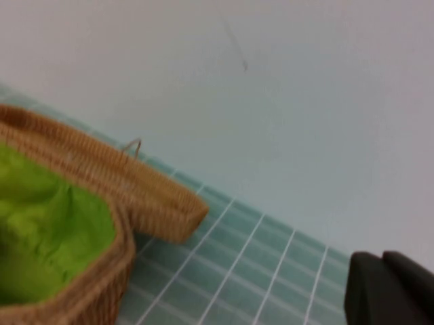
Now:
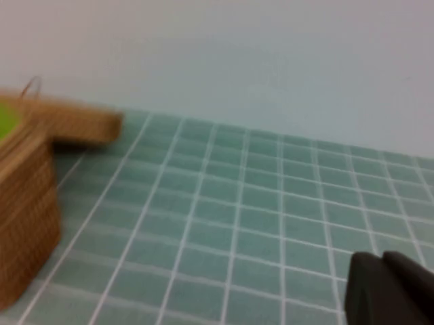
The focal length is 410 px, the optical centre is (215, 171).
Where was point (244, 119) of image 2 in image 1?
[326, 236]
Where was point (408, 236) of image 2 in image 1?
out of view
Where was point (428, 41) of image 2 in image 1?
out of view
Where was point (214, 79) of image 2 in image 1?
[306, 189]
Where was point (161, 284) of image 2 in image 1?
out of view
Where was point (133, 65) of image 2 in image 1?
[229, 153]
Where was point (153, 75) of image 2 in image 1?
[245, 167]
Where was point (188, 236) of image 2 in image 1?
out of view
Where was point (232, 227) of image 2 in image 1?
out of view
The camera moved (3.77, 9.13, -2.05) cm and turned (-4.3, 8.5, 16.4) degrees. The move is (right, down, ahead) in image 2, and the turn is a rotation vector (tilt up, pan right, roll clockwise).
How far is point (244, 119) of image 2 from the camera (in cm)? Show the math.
Match in image 1: (326, 236)
Lens distortion: small
Without the rotation = (326, 236) rotated by (4.3, -8.5, -16.4) degrees = (272, 179)
Disparity in y = 179 - 119 = 60 px
Pixels from centre = 179 - 171 = 8 px
Depth = (focal length · move down - pixels from centre · move ahead) / disparity = (410 · 9.13 - 8 · (-2.05)) / 60 = (3743.3 - (-16.4)) / 60 = 3759.7 / 60 = 62.7 cm
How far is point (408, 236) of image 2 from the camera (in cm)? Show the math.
Match in image 1: out of view, so can't triangulate
Depth by eye ≈ 49.3 cm
